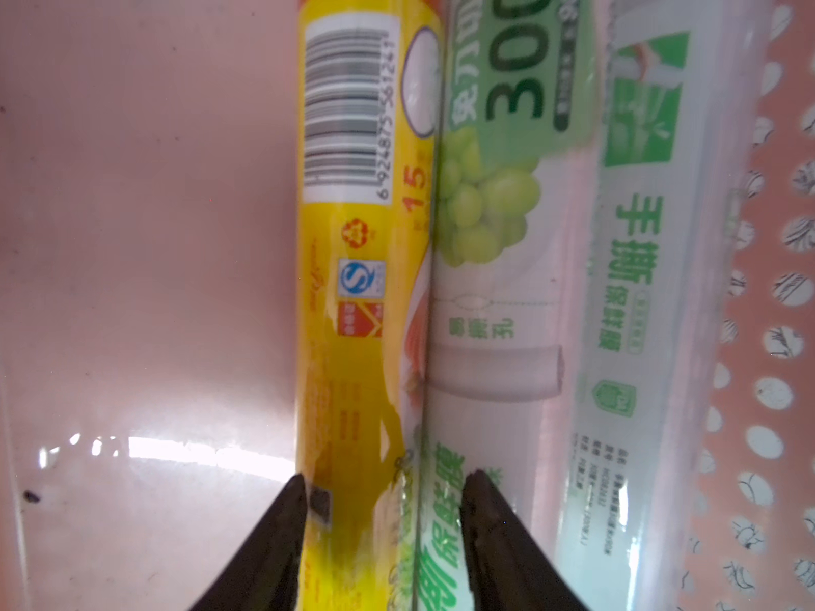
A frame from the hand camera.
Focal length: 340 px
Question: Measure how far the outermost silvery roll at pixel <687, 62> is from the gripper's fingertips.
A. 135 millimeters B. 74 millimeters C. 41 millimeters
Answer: A

